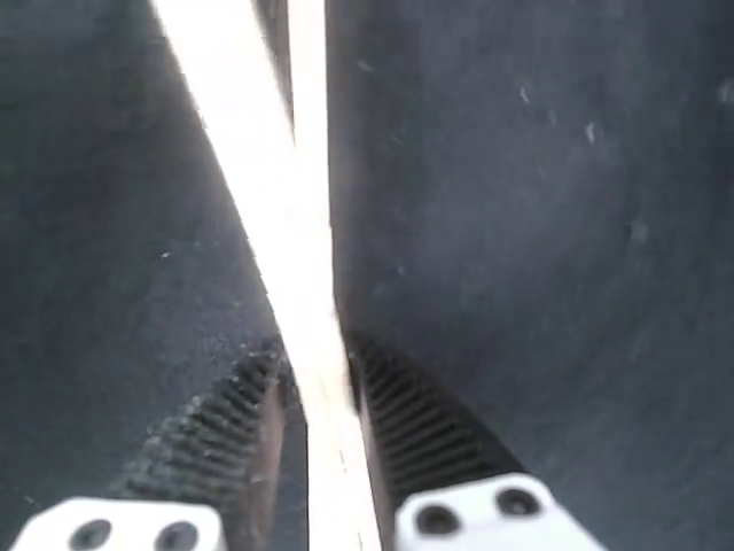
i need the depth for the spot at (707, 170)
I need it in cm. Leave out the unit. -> 11.3
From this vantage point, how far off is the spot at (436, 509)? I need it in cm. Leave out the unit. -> 7.7
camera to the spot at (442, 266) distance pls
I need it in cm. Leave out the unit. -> 12.1
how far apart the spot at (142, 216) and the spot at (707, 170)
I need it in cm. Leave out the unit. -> 12.4
